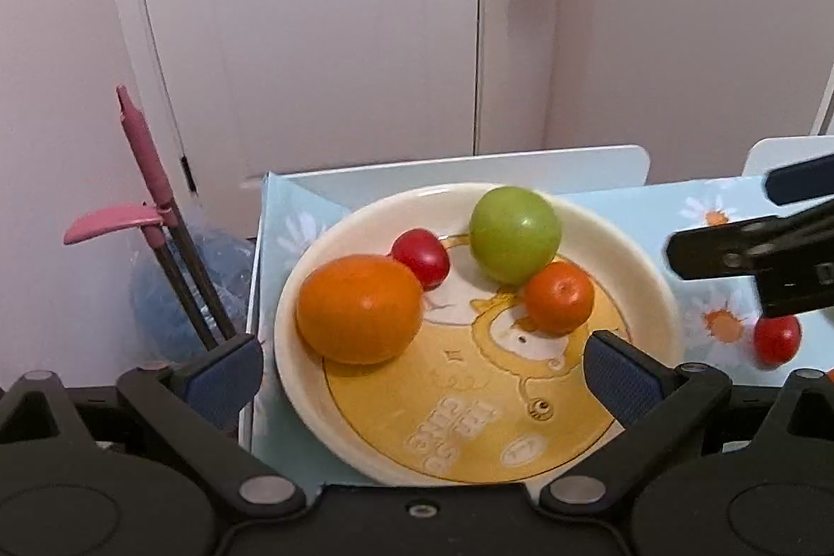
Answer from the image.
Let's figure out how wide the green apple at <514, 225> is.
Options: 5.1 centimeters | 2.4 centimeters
5.1 centimeters
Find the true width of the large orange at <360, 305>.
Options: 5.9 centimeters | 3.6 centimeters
5.9 centimeters
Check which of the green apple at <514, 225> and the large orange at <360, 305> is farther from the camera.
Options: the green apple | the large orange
the green apple
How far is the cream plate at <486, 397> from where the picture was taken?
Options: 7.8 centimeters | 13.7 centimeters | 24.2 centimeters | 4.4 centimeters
24.2 centimeters
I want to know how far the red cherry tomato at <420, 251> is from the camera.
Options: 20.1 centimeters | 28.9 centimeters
28.9 centimeters
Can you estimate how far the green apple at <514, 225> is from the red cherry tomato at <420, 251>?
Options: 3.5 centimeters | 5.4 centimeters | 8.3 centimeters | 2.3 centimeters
5.4 centimeters
